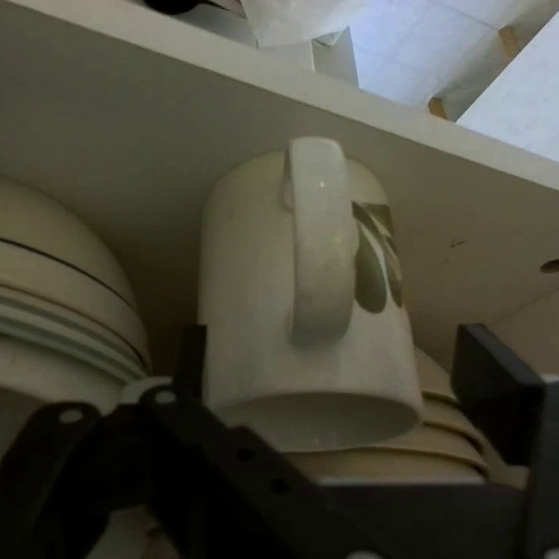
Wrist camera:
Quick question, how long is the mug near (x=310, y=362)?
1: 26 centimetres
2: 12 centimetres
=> 2: 12 centimetres
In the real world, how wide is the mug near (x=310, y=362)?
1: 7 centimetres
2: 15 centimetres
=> 1: 7 centimetres
